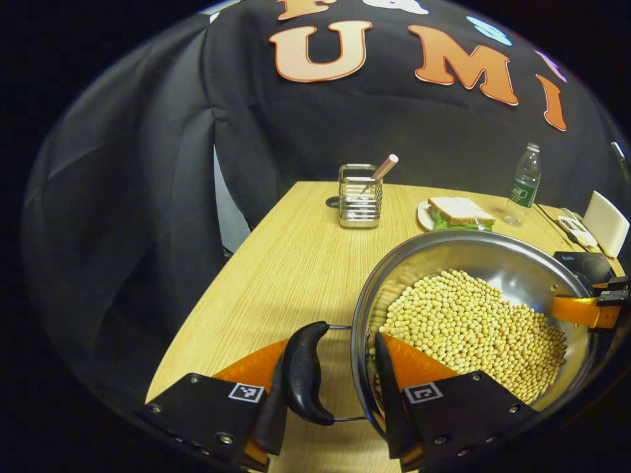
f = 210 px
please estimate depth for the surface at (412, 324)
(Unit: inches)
6.0 in
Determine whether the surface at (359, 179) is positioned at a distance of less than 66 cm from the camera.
yep
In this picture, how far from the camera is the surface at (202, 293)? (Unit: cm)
56.1 cm
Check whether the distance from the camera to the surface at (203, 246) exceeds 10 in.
yep
